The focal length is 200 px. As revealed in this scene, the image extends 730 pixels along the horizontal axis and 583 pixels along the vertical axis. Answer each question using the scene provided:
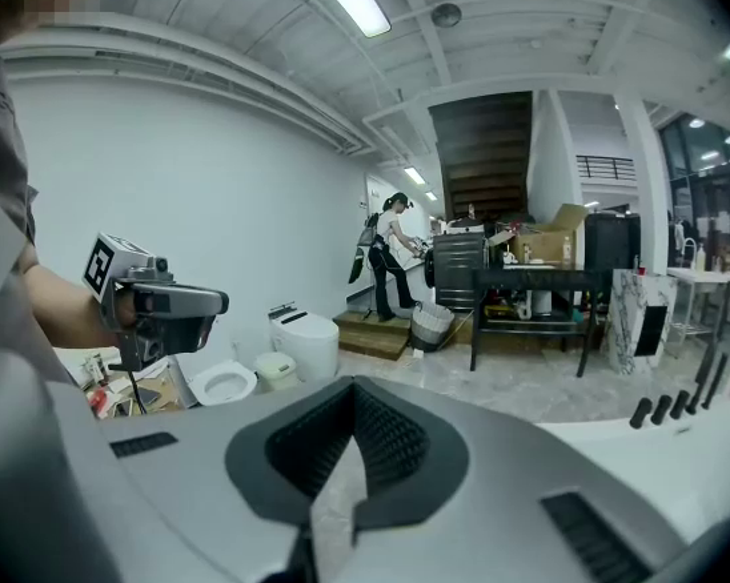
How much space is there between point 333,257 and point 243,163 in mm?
1528

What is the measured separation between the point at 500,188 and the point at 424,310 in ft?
8.904

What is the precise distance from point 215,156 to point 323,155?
146.5cm

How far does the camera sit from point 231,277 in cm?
141.3

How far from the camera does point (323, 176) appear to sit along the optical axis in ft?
7.505

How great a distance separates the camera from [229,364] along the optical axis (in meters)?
1.154

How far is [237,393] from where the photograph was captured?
965mm

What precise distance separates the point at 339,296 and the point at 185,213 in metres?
2.016

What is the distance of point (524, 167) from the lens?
2286mm

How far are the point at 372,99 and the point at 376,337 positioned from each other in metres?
2.778

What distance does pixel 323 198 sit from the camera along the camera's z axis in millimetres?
2325

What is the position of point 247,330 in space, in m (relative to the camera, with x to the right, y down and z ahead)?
(-1.012, 0.350, 1.568)

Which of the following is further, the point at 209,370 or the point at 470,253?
the point at 470,253

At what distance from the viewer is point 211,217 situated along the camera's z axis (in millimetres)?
1213

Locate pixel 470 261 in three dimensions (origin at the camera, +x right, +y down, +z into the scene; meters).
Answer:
(1.099, -0.301, 1.956)

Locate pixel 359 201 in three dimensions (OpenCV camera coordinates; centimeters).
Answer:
(-8.7, -146.6, 309.7)

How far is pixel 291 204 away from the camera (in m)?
1.895

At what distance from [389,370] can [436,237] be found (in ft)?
4.708

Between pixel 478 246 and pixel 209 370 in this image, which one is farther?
pixel 478 246

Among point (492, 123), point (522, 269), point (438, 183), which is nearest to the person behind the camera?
point (522, 269)

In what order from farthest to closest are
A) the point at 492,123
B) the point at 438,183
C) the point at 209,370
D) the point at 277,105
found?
the point at 438,183 → the point at 492,123 → the point at 277,105 → the point at 209,370

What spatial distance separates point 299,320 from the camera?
5.811 feet

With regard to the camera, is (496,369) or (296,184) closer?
(496,369)
